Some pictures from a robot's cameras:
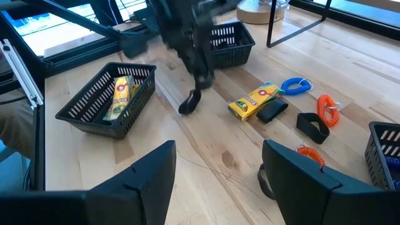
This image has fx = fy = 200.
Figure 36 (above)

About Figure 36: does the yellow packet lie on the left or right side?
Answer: left
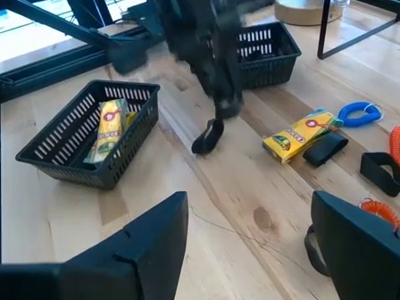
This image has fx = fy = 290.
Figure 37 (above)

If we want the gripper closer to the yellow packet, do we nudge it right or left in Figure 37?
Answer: left
